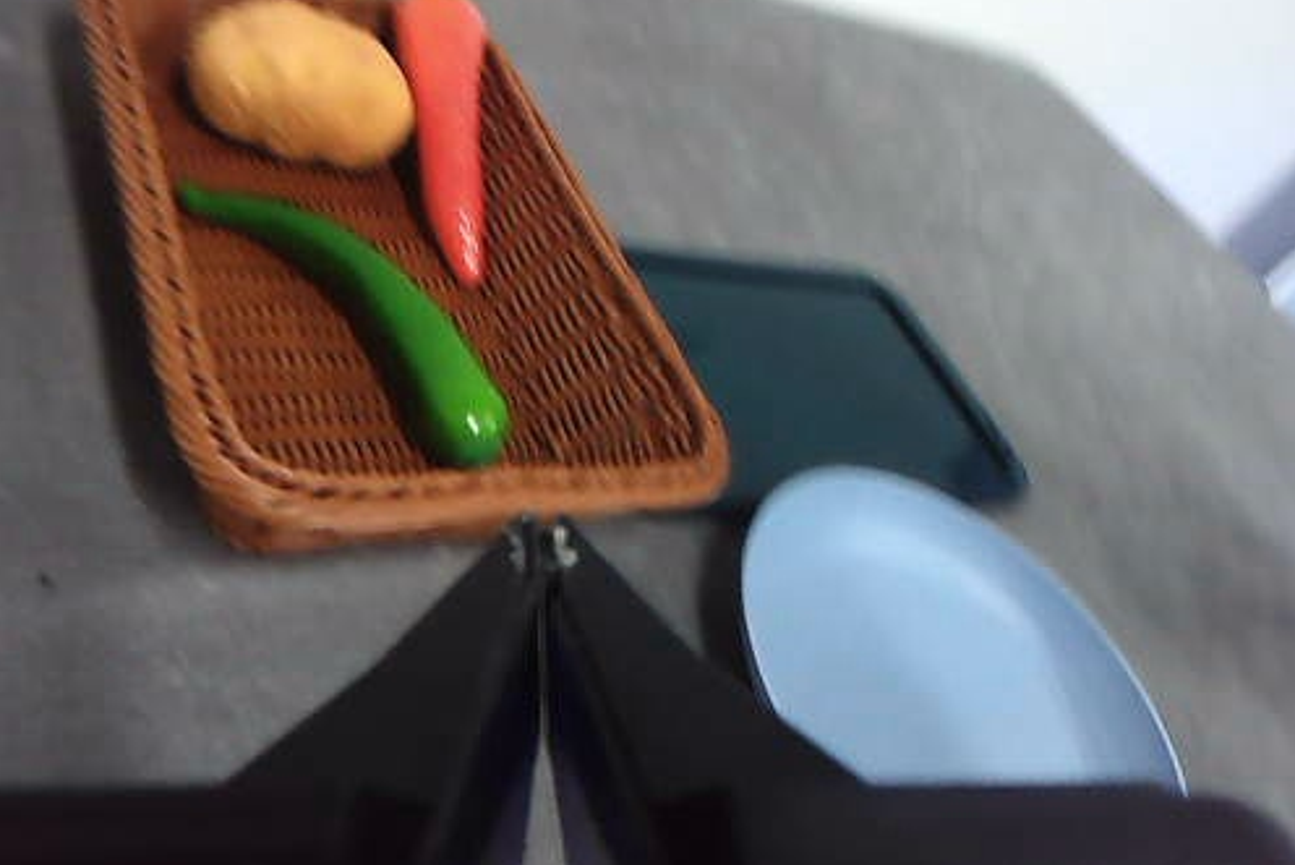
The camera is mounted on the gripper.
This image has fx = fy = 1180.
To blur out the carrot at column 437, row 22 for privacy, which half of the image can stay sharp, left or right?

right

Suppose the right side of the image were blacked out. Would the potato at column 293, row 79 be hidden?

no

